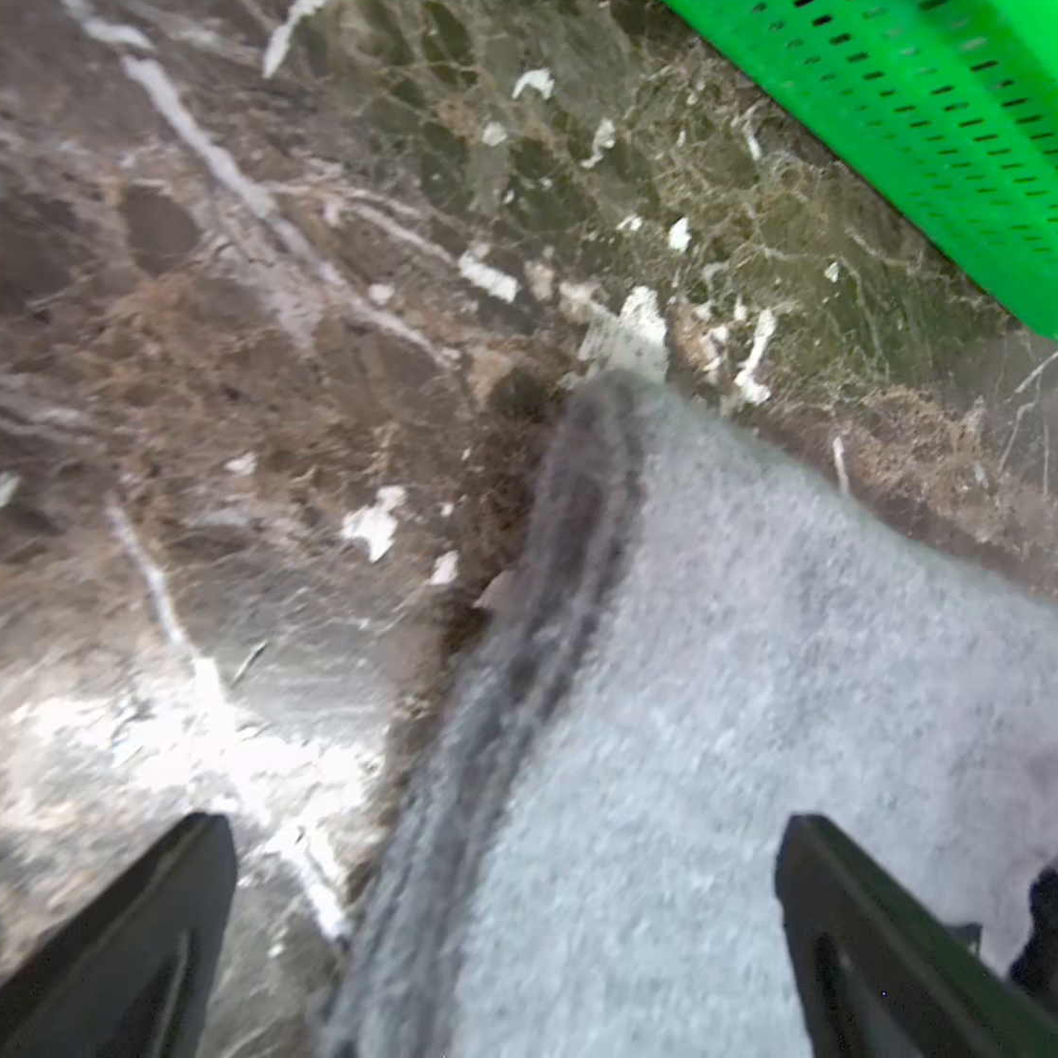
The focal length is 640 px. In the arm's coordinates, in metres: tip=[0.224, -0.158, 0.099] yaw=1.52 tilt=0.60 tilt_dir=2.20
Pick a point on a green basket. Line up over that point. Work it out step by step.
Green basket: at (946, 39)
Going straight down, the gripper lands at: (355, 654)
Error right in the image ≈ 0.118 m
Error up in the image ≈ 0.138 m
Image right, in the arm's axes = (cos(yaw), sin(yaw)) = (cos(1.52), sin(1.52)) = (0.051, 0.999)
Image up, in the arm's axes = (-sin(yaw), cos(yaw)) = (-0.999, 0.051)
Move = error right * image right + error up * image up = 0.118 * (0.051, 0.999) + 0.138 * (-0.999, 0.051) = (-0.132, 0.125) m
Goal = tip + move = (0.224, -0.158) + (-0.132, 0.125) = (0.092, -0.033) m
Length of the move = sqrt((-0.132)^2 + 0.125^2) = 0.182 m
Lined up to begin with (within 0.02 m)? 0.182 >= 0.02, so no
